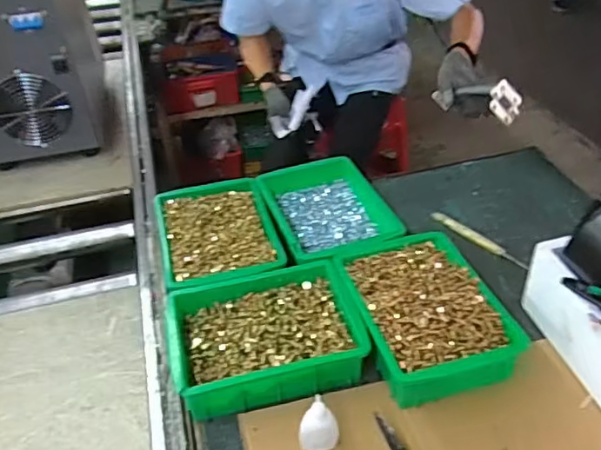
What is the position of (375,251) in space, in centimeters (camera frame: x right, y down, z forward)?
(11.5, 4.1, 86.4)

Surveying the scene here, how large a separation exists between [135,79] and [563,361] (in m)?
1.362

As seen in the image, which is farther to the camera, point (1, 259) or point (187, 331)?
point (1, 259)

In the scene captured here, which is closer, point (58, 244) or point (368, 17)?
point (58, 244)

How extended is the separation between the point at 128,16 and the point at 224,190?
1427mm

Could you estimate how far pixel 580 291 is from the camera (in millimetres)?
673

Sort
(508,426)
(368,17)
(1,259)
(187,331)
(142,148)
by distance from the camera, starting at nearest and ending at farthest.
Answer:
(508,426)
(187,331)
(1,259)
(142,148)
(368,17)

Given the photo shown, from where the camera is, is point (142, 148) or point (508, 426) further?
point (142, 148)

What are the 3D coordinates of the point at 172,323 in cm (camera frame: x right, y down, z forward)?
(-17.2, 13.3, 75.6)

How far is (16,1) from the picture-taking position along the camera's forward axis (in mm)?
1045

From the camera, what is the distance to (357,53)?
1622 mm

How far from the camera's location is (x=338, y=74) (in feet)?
5.730

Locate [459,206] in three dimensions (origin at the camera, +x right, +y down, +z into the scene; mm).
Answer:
(302, -35, 1067)

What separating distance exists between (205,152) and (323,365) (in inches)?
76.21

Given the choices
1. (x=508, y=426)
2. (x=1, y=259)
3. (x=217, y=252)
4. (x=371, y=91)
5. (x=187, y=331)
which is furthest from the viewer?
(x=371, y=91)

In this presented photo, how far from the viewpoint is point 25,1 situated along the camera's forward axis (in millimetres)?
1051

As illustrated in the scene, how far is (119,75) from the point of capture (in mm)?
1650

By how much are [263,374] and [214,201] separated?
1.249ft

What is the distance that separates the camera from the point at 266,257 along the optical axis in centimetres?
86.3

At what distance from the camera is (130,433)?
722mm

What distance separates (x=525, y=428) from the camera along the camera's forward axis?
68.1cm

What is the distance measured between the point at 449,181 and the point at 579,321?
1.579 ft
